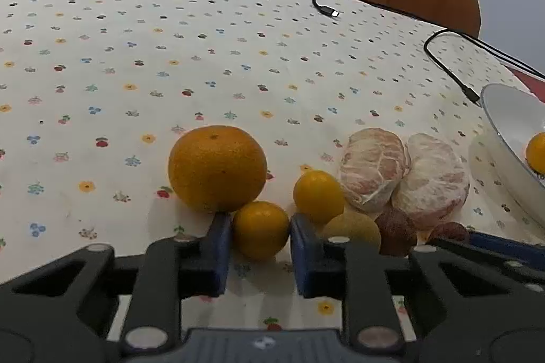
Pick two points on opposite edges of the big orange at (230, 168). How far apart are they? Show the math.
True size ≈ 4.3 cm
Endpoints: (168, 168), (266, 168)
Size in the image = 266 − 168 = 98 px
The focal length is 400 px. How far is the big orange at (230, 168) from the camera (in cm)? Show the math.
Distance from the camera = focal length × true size ÷ size in the image = 400 × 4.3 ÷ 98 = 17.6 cm
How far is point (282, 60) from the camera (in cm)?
32.5
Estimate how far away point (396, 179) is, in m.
0.21
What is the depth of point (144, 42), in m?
0.29
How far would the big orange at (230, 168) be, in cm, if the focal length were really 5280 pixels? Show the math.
Distance from the camera = focal length × true size ÷ size in the image = 5280 × 4.3 ÷ 98 = 231.7 cm
